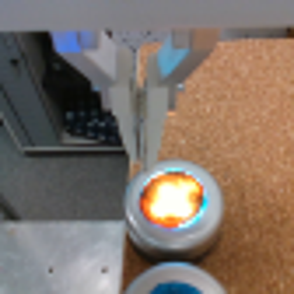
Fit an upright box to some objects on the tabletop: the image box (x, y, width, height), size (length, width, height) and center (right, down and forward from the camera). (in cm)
round silver container: [126, 161, 98, 98], [6.4, 6.1, 4.0], [1.9, 4.7, 25.3] cm

